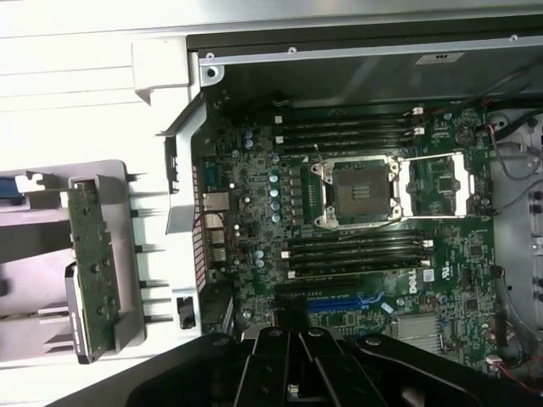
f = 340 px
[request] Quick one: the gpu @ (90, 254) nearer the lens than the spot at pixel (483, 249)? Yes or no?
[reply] Yes
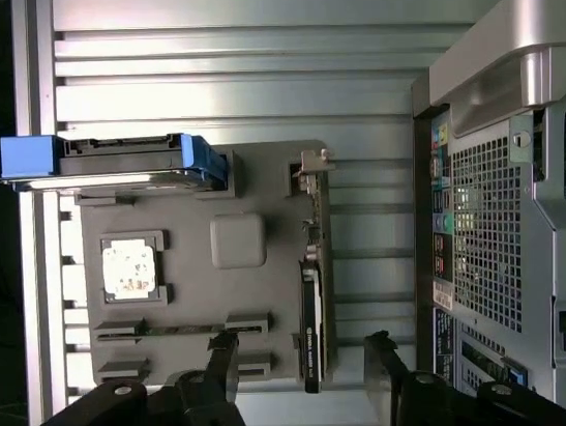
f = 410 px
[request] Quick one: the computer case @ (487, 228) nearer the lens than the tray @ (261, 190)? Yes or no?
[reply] Yes
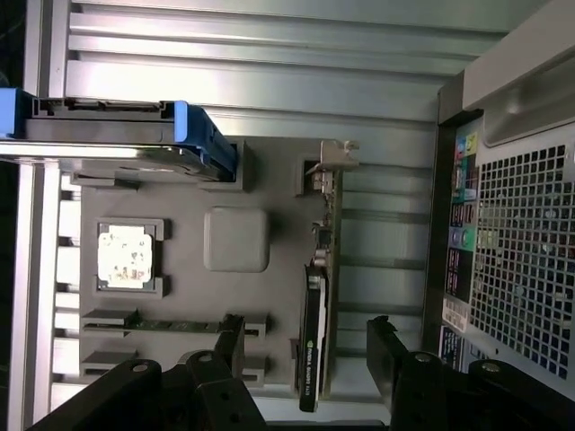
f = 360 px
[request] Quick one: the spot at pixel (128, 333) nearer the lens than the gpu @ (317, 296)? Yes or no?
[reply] No
